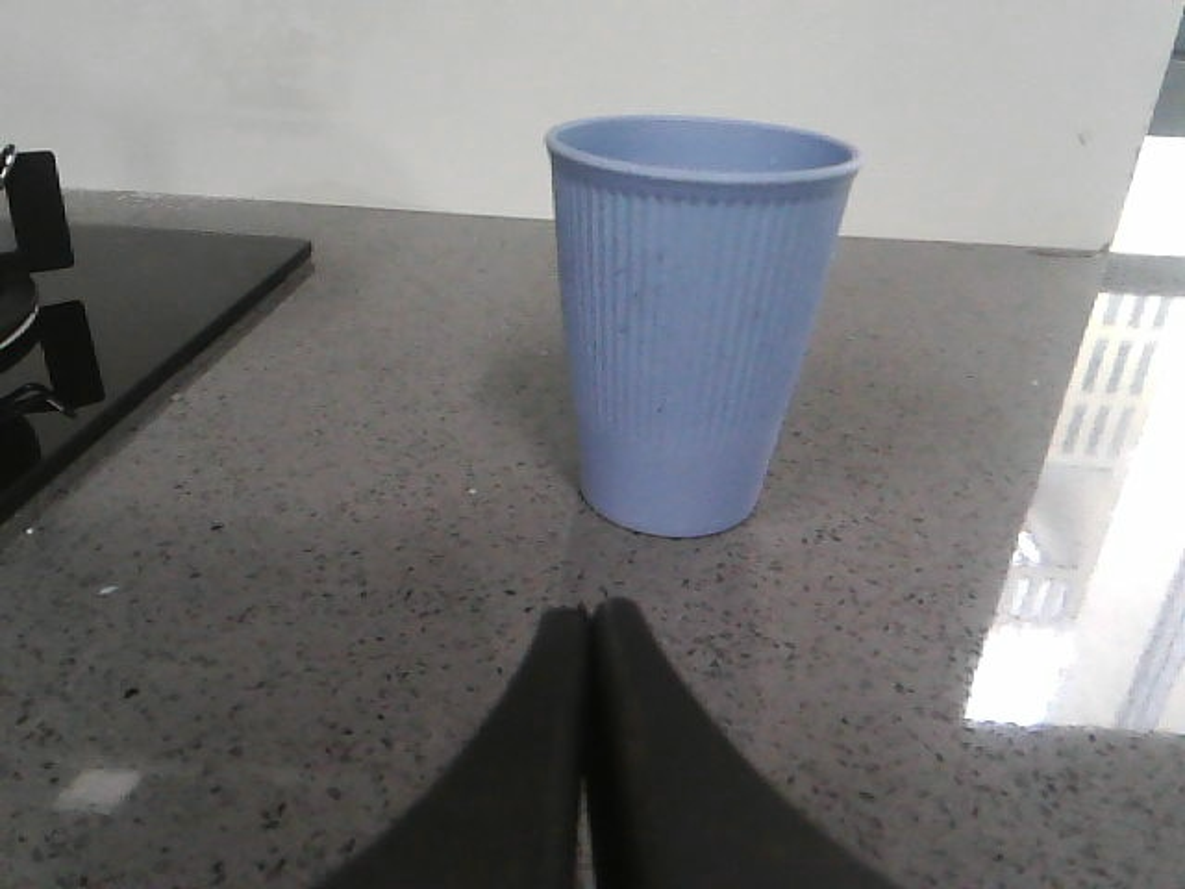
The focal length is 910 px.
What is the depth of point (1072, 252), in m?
0.556
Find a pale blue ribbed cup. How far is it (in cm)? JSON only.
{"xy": [698, 321], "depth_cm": 22.4}
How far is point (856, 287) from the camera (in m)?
0.478
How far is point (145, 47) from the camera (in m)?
0.540
